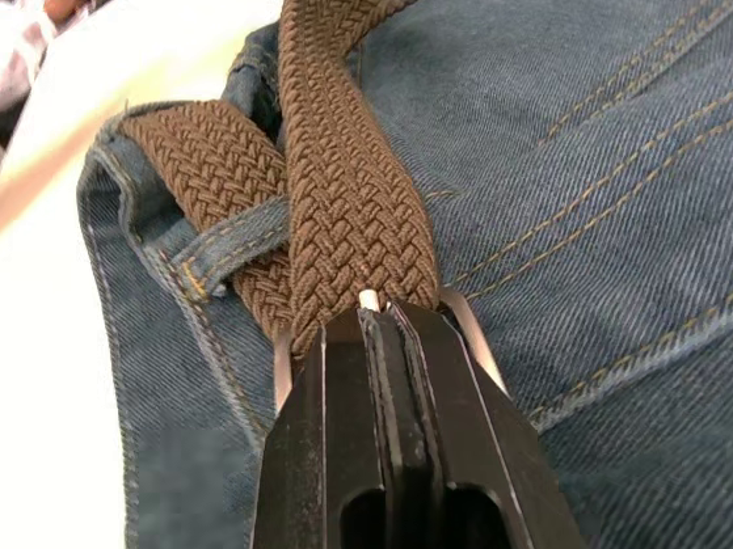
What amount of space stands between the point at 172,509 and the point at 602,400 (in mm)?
95

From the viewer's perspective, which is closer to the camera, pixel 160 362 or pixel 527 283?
pixel 527 283

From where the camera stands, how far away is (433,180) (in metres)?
0.138

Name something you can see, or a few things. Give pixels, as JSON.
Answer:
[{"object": "buckle", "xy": [470, 326]}]

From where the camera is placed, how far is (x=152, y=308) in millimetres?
154

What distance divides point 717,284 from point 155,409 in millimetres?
129

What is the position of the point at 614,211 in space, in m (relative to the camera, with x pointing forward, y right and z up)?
(0.107, 0.050, 0.013)

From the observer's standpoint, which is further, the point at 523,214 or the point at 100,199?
the point at 100,199

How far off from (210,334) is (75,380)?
0.095 metres

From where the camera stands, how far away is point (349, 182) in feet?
0.367

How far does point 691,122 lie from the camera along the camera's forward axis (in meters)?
0.110

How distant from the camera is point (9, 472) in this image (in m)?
0.170

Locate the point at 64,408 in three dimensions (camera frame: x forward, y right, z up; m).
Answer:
(0.176, -0.105, -0.046)

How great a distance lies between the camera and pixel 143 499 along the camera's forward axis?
12.3 centimetres

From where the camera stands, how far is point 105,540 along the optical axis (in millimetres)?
129

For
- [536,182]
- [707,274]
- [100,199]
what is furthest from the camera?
[100,199]

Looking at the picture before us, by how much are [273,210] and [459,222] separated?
43 millimetres

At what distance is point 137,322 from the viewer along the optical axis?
155mm
